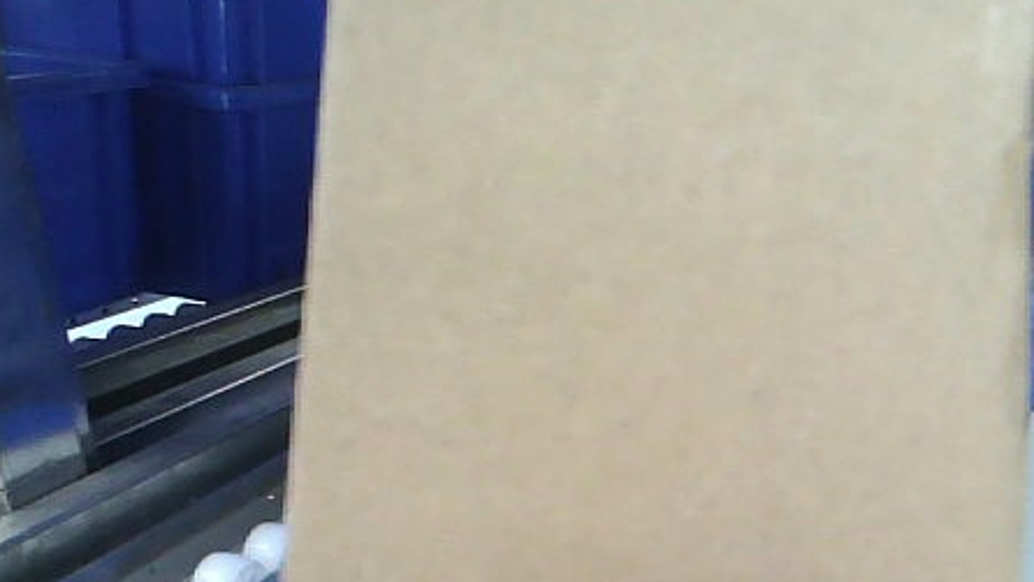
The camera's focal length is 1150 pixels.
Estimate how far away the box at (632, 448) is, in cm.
8.0
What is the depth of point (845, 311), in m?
0.081
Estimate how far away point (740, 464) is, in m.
0.081
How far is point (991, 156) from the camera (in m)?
0.080
